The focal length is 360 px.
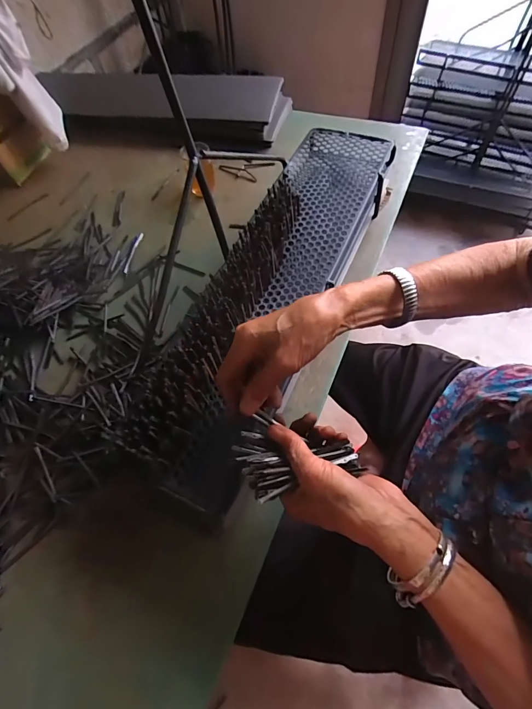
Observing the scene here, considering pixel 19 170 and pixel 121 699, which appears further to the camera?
pixel 19 170

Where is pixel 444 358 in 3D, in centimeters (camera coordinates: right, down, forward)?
(27.0, 0.6, 54.5)

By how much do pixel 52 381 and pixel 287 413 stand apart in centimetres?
34.6

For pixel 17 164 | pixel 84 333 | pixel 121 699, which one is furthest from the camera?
pixel 17 164

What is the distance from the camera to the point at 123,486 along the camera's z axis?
42.1 cm

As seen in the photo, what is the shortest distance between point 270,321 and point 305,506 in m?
0.157

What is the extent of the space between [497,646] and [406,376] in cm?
36.5

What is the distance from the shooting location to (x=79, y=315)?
0.577m

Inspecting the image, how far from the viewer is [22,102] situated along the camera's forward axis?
66.0 cm

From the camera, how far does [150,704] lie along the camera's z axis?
0.338 metres

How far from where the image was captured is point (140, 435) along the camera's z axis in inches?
14.08

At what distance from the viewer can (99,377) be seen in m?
0.512

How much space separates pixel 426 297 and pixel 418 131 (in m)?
0.561

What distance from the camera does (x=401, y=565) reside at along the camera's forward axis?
0.842ft

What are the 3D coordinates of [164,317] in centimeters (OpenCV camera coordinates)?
(-15.9, -5.8, 56.3)

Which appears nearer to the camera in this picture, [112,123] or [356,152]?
[356,152]

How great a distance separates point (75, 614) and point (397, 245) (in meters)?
1.375

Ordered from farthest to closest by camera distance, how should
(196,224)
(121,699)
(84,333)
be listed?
1. (196,224)
2. (84,333)
3. (121,699)

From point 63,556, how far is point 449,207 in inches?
59.80

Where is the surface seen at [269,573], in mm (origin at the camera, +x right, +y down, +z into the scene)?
(4, 263, 430)

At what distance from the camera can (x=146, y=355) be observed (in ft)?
1.718

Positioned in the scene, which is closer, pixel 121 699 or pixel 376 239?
pixel 121 699

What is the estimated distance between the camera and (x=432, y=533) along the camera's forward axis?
0.268 meters
